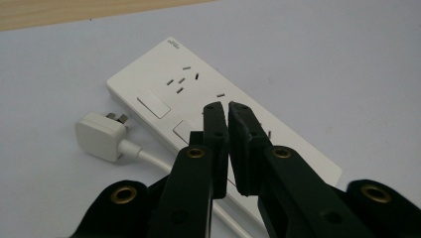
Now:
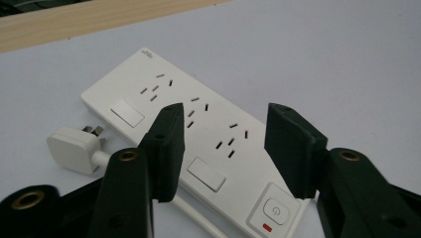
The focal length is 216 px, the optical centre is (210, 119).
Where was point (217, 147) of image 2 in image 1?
hidden
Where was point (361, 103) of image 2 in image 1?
[378, 111]
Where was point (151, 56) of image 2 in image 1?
[177, 46]
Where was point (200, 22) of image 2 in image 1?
[223, 14]
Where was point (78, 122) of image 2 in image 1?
[101, 108]
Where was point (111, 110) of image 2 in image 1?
[138, 99]
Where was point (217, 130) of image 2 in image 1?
hidden
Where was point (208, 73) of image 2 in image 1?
[230, 69]
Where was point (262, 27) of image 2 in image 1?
[285, 25]
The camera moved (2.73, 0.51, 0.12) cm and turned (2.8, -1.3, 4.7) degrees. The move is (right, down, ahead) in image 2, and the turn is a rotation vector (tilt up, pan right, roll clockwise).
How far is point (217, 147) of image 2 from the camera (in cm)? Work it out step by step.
In image 1: hidden, so can't triangulate
Depth by eye: about 18.1 cm
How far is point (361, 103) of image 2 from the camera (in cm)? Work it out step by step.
In image 1: (378, 111)
Lens distortion: small
Without the rotation = (378, 111) rotated by (-2.8, 1.3, -4.7) degrees = (385, 107)
Parallax in x = 385 - 361 = 24 px
Pixels from centre = 385 - 210 = 175 px
Depth = (focal length * move right - pixels from centre * move ahead) / parallax = (216 * 2.73 - 175 * 0.12) / 24 = (589.68 - 21) / 24 = 568.68 / 24 = 23.7 cm
